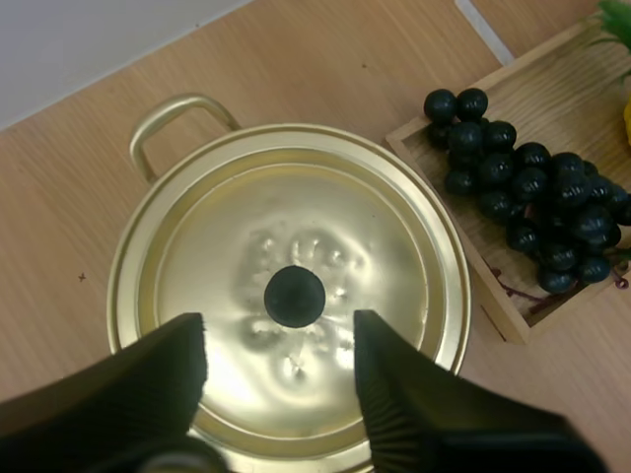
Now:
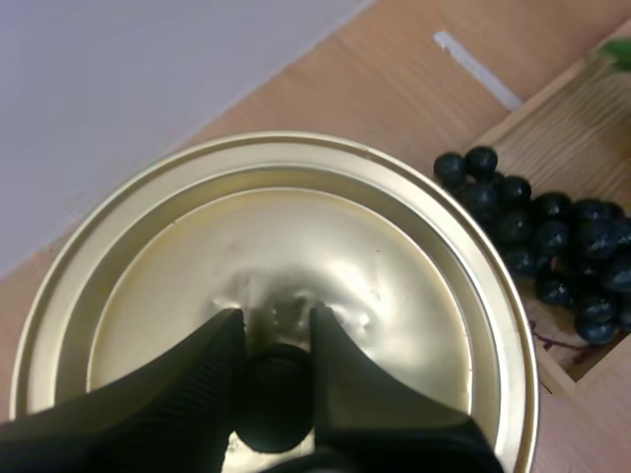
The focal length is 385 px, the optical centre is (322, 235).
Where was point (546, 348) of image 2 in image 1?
[509, 294]
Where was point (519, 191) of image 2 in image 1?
[504, 136]
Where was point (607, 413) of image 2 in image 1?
[552, 362]
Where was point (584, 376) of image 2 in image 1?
[538, 323]
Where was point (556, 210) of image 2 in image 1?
[536, 159]
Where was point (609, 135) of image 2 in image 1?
[592, 103]
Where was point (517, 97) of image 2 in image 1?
[510, 52]
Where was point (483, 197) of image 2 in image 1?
[469, 137]
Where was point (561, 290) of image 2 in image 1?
[531, 237]
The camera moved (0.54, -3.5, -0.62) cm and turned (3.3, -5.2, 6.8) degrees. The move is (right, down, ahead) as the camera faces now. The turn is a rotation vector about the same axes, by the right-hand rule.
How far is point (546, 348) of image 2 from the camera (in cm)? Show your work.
Match in image 1: (509, 294)
Lens distortion: small
Corrected for the turn = (509, 294) rotated by (-3.3, 5.2, -6.8) degrees = (564, 294)
Disparity in y = 294 - 348 = -54 px
Pixels from centre = 294 - 235 = 59 px
Depth = (focal length * move down - pixels from centre * move ahead) / disparity = (385 * (-3.5) - 59 * (-0.62)) / (-54) = (-1347.5 - (-36.58)) / (-54) = -1310.92 / (-54) = 24.3 cm
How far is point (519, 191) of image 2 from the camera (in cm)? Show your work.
Match in image 1: (504, 136)
Lens distortion: small
Corrected for the turn = (504, 136) rotated by (-3.3, 5.2, -6.8) degrees = (533, 132)
Disparity in y = 132 - 191 = -59 px
Pixels from centre = 132 - 235 = -103 px
Depth = (focal length * move down - pixels from centre * move ahead) / disparity = (385 * (-3.5) - (-103) * (-0.62)) / (-59) = (-1347.5 - 63.86) / (-59) = -1411.36 / (-59) = 23.9 cm
